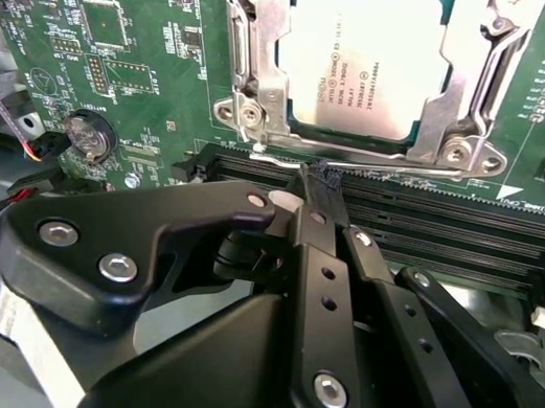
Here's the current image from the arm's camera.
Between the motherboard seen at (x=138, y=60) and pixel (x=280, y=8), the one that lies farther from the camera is the motherboard seen at (x=138, y=60).
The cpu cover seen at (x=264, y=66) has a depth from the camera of 131 millimeters.
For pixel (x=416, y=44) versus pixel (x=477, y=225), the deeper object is pixel (x=477, y=225).
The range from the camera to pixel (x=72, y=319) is 68 millimeters.
